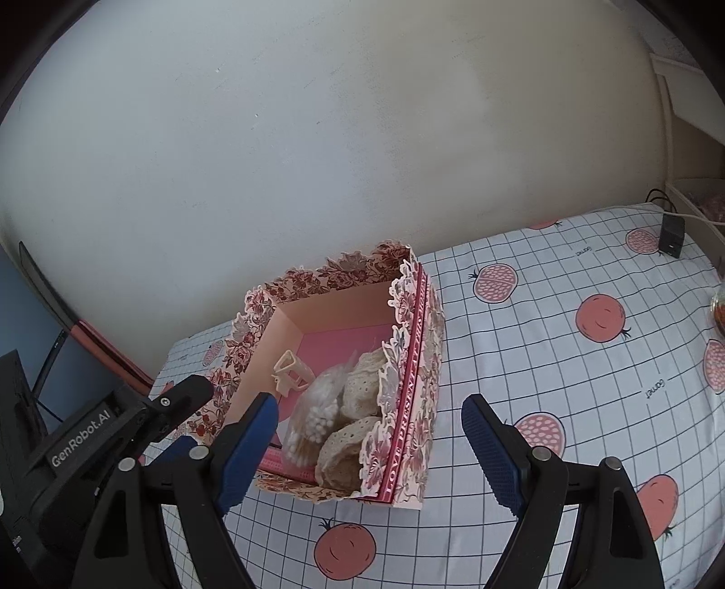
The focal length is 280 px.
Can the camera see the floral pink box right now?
yes
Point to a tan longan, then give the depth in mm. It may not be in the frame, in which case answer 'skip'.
skip
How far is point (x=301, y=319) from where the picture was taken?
approx. 396 millimeters
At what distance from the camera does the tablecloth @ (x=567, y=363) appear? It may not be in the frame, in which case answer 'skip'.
approx. 207 millimeters
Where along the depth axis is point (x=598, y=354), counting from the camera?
approx. 194 millimeters
